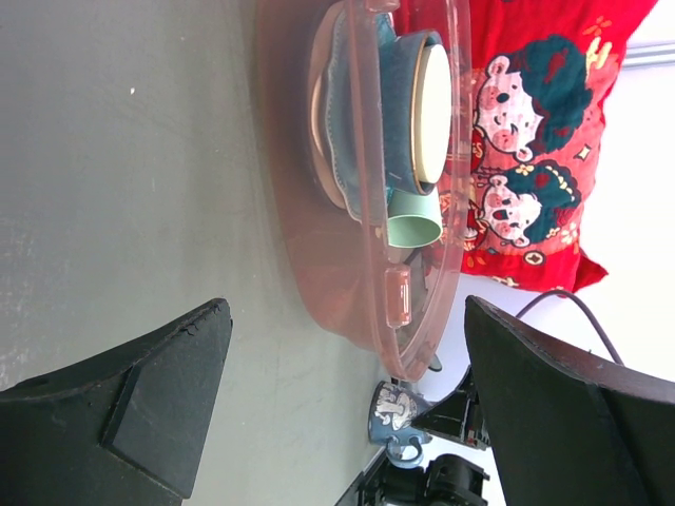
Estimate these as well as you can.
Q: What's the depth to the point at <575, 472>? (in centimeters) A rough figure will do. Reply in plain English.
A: The estimated depth of the point at <575, 472> from the camera is 7 centimeters.
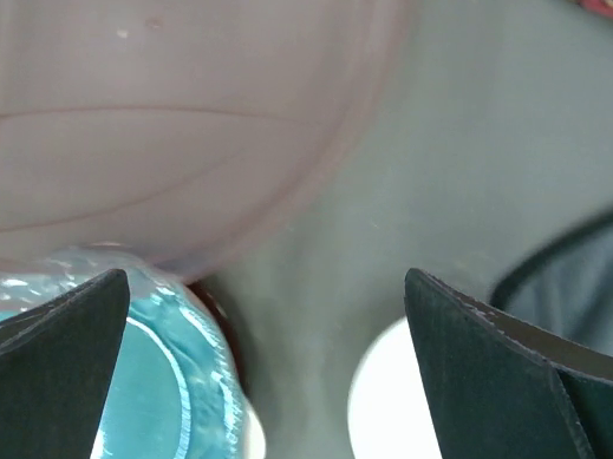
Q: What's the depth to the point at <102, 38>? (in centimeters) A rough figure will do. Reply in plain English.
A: The estimated depth of the point at <102, 38> from the camera is 35 centimeters.
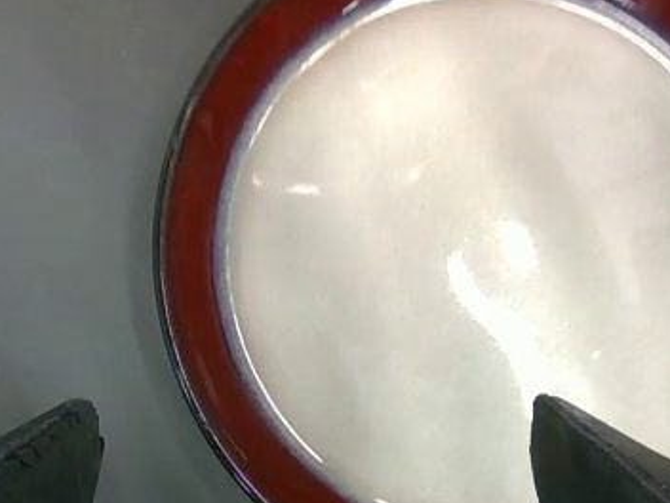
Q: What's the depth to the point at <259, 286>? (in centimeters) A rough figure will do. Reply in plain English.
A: The estimated depth of the point at <259, 286> from the camera is 21 centimeters.
